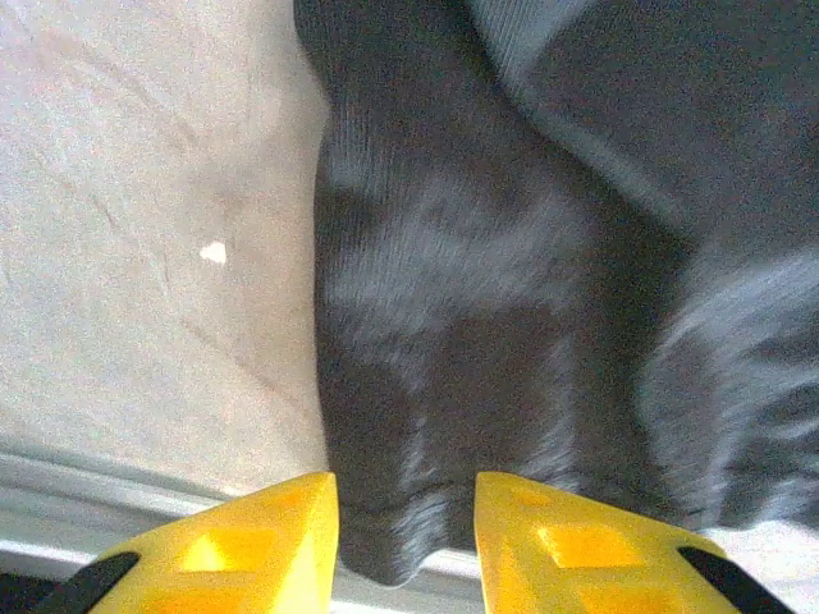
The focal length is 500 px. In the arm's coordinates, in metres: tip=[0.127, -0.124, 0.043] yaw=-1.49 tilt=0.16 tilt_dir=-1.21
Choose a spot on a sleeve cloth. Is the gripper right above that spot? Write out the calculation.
Sleeve cloth: at (486, 294)
Spot straight below the gripper: (387, 416)
Gap right in the image ≈ 0.022 m
Gap up in the image ≈ 0.028 m
Image right, in the arm's axes = (cos(yaw), sin(yaw)) = (cos(-1.49), sin(-1.49)) = (0.081, -0.997)
Image up, in the arm's axes = (-sin(yaw), cos(yaw)) = (0.997, 0.081)
Move = gap right × image right + gap up × image up = 0.022 × (0.081, -0.997) + 0.028 × (0.997, 0.081) = (0.030, -0.020) m
New position = tip + move = (0.127, -0.124) + (0.030, -0.020) = (0.157, -0.144) m
Distance to move = √(0.030² + (-0.020)²) = 0.036 m
Lined up (within 0.02 m)? 0.036 ≥ 0.02, so no
